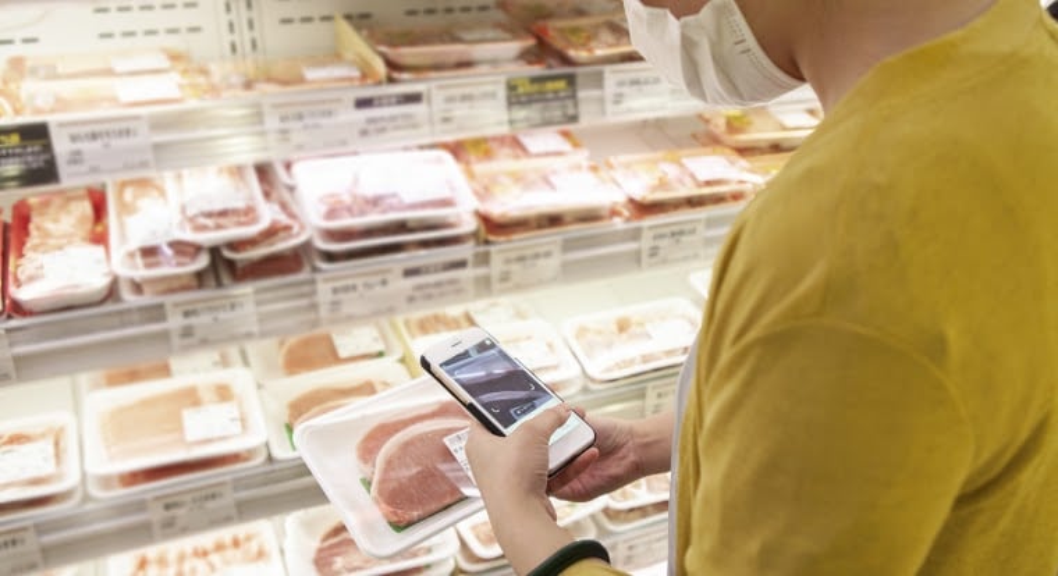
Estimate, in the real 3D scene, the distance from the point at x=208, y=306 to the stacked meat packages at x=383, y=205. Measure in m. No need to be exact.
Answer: 0.25 m
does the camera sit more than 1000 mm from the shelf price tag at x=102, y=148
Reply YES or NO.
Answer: YES
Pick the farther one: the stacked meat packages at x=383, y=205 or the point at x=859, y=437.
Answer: The stacked meat packages at x=383, y=205
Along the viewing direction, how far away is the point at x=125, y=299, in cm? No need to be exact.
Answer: 165 cm
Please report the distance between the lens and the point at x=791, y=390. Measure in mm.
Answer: 1107 mm
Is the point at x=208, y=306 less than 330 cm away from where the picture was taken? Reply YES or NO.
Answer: YES
